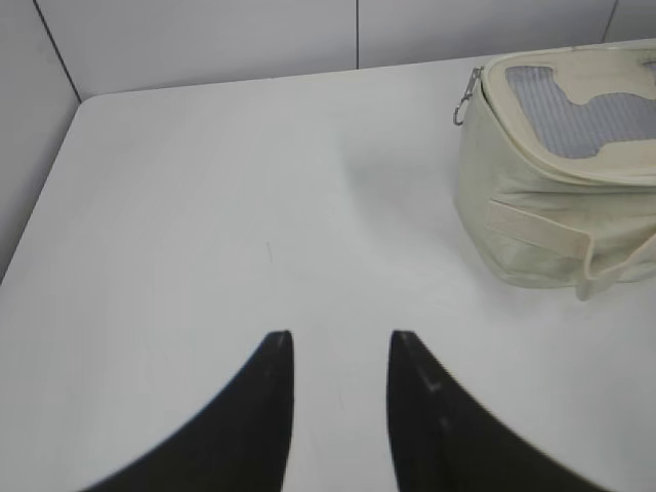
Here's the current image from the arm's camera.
Please report the distance between the lens and the bag at pixel (x=552, y=214).
(a) 36cm
(b) 52cm
(c) 75cm
(d) 25cm

(a) 36cm

i need the depth for the spot at (x=155, y=220)
(a) 100cm
(b) 52cm

(b) 52cm

At what distance from the camera does the spot at (x=422, y=271) appear?
(a) 28cm
(b) 45cm

(b) 45cm

Estimate depth: the spot at (x=504, y=439).
(a) 12cm
(b) 18cm
(c) 7cm

(c) 7cm

How far from the camera would you say the spot at (x=426, y=376) is?
(a) 6cm
(b) 9cm

(b) 9cm

